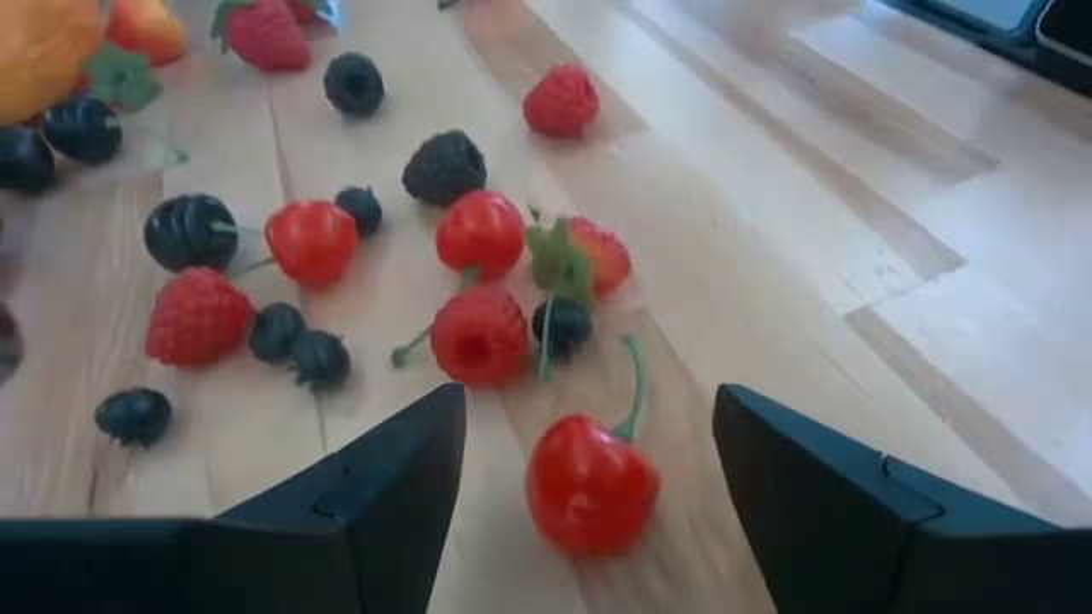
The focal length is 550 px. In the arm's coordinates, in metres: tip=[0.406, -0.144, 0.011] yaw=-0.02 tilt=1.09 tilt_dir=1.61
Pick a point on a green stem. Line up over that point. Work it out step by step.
Green stem: at (632, 343)
Going straight down, the gripper lands at: (600, 409)
Gap right in the image ≈ 0.009 m
Gap up in the image ≈ 0.031 m
Image right, in the arm's axes = (cos(yaw), sin(yaw)) = (cos(-0.02), sin(-0.02)) = (1.000, -0.020)
Image up, in the arm's axes = (-sin(yaw), cos(yaw)) = (0.020, 1.000)
Move = gap right × image right + gap up × image up = 0.009 × (1.000, -0.020) + 0.031 × (0.020, 1.000) = (0.010, 0.031) m
Target = tip + move = (0.406, -0.144) + (0.010, 0.031) = (0.416, -0.113) m
Length of the move = √(0.010² + 0.031²) = 0.033 m
Lined up before the move (within 0.02 m)? 0.033 ≥ 0.02, so no
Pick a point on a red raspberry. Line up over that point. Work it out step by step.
Red raspberry: at (202, 312)
Going straight down, the gripper lands at: (600, 409)
Gap right in the image ≈ -0.100 m
Gap up in the image ≈ 0.035 m
Image right, in the arm's axes = (cos(yaw), sin(yaw)) = (cos(-0.02), sin(-0.02)) = (1.000, -0.020)
Image up, in the arm's axes = (-sin(yaw), cos(yaw)) = (0.020, 1.000)
Move = gap right × image right + gap up × image up = -0.100 × (1.000, -0.020) + 0.035 × (0.020, 1.000) = (-0.099, 0.037) m
Target = tip + move = (0.406, -0.144) + (-0.099, 0.037) = (0.307, -0.107) m
Length of the move = √((-0.099)² + 0.037²) = 0.106 m
Lined up before the move (within 0.02 m)? 0.106 ≥ 0.02, so no
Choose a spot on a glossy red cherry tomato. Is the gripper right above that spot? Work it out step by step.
Glossy red cherry tomato: at (309, 229)
Going straight down, the gripper lands at: (600, 409)
Gap right in the image ≈ -0.077 m
Gap up in the image ≈ 0.062 m
Image right, in the arm's axes = (cos(yaw), sin(yaw)) = (cos(-0.02), sin(-0.02)) = (1.000, -0.020)
Image up, in the arm's axes = (-sin(yaw), cos(yaw)) = (0.020, 1.000)
Move = gap right × image right + gap up × image up = -0.077 × (1.000, -0.020) + 0.062 × (0.020, 1.000) = (-0.076, 0.064) m
Target = tip + move = (0.406, -0.144) + (-0.076, 0.064) = (0.330, -0.080) m
Length of the move = √((-0.076)² + 0.064²) = 0.099 m
Lined up (within 0.02 m)? 0.099 ≥ 0.02, so no
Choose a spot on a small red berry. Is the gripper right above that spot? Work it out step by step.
Small red berry: at (563, 99)
Going straight down, the gripper lands at: (600, 409)
Gap right in the image ≈ -0.004 m
Gap up in the image ≈ 0.125 m
Image right, in the arm's axes = (cos(yaw), sin(yaw)) = (cos(-0.02), sin(-0.02)) = (1.000, -0.020)
Image up, in the arm's axes = (-sin(yaw), cos(yaw)) = (0.020, 1.000)
Move = gap right × image right + gap up × image up = -0.004 × (1.000, -0.020) + 0.125 × (0.020, 1.000) = (-0.002, 0.125) m
Target = tip + move = (0.406, -0.144) + (-0.002, 0.125) = (0.404, -0.019) m
Length of the move = √((-0.002)² + 0.125²) = 0.125 m
Lined up (within 0.02 m)? 0.125 ≥ 0.02, so no
